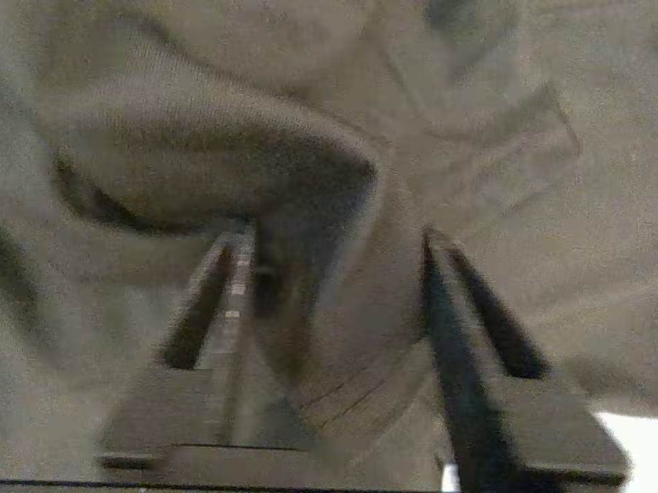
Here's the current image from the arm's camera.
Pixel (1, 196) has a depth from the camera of 0.100 m.
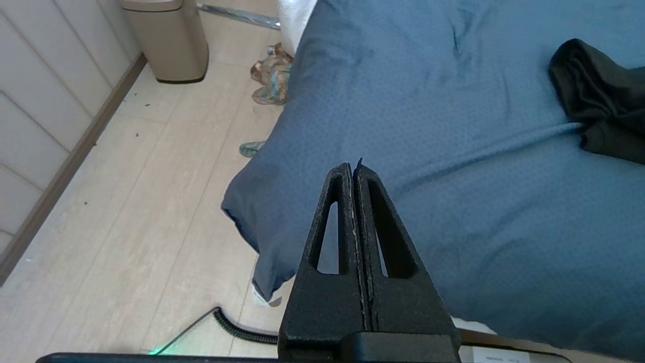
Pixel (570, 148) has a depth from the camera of 0.376 m.
